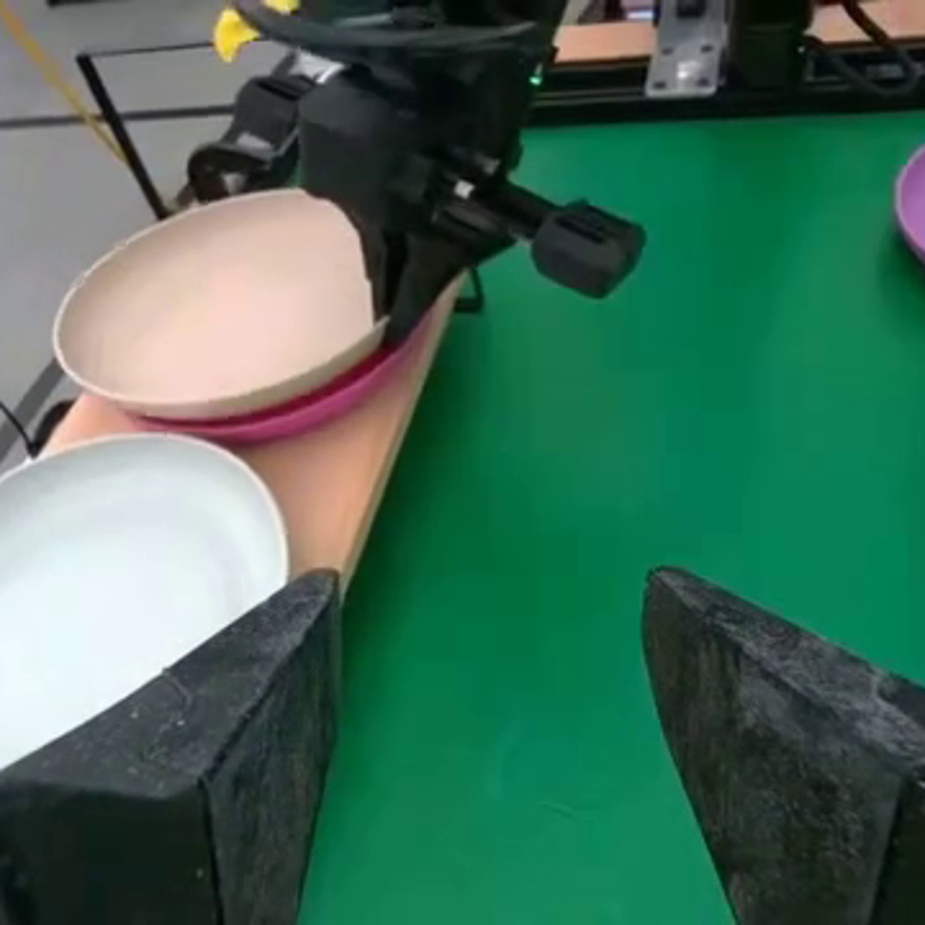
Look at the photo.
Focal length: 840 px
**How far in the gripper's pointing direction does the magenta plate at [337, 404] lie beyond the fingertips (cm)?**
29.4

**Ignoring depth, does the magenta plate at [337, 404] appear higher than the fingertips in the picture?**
yes

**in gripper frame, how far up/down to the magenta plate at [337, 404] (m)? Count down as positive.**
0.052

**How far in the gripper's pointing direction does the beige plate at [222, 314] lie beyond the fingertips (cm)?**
37.8

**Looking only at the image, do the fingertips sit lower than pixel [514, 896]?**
no

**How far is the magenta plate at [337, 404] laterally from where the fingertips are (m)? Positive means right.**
-0.051

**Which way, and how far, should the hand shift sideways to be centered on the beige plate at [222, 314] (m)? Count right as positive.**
-0.124

